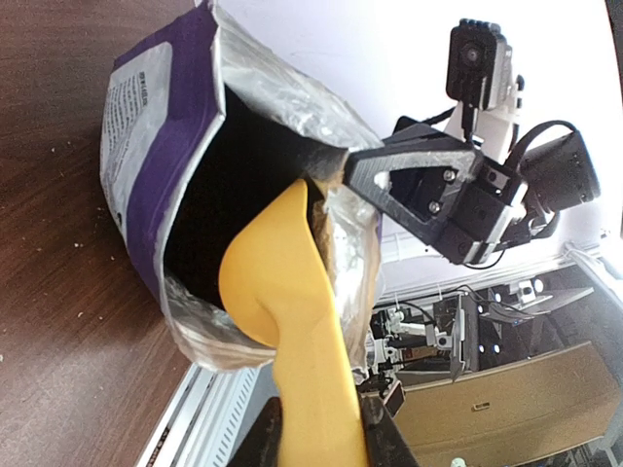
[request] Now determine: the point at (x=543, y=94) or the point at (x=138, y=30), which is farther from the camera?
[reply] the point at (x=543, y=94)
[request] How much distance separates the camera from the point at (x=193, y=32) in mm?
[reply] 114 mm
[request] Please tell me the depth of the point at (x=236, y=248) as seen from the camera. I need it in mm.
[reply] 127 mm
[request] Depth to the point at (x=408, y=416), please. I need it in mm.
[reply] 2580 mm
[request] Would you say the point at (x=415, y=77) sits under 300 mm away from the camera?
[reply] no
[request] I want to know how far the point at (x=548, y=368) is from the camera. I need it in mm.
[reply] 2407 mm
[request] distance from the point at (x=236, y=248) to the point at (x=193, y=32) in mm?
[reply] 96 mm
